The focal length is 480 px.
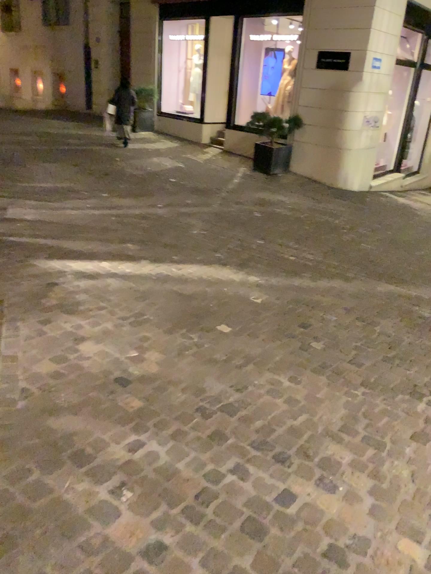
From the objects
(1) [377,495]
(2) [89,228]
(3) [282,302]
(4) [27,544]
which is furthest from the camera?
(2) [89,228]

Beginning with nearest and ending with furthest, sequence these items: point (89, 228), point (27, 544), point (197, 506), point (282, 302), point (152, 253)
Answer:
1. point (27, 544)
2. point (197, 506)
3. point (282, 302)
4. point (152, 253)
5. point (89, 228)

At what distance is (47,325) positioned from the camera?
2.87 metres

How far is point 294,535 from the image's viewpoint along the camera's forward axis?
1.64m

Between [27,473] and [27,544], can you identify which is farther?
[27,473]

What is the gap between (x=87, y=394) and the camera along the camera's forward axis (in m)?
2.26

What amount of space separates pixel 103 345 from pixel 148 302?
71 centimetres

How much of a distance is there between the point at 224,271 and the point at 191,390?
6.41 feet

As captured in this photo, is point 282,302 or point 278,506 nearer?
point 278,506

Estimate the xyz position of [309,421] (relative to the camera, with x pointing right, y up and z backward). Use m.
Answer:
(0.46, -0.68, -2.29)

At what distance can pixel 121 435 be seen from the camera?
79.2 inches

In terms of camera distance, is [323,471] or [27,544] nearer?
[27,544]

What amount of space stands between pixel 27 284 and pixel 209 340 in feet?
4.63

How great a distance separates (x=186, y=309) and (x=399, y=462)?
1732 millimetres

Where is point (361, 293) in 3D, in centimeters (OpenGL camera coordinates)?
(130, -12, -423)

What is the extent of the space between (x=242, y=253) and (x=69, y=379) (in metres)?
2.77

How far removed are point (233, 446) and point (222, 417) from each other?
0.21 m

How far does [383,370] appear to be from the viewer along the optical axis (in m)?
2.94

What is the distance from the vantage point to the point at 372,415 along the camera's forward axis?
2432mm

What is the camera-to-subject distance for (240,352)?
9.49 ft

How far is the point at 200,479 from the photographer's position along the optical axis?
1.83 metres

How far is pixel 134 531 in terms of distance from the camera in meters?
1.56

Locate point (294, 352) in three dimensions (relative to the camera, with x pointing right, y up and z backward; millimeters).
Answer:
(498, -448, -2998)
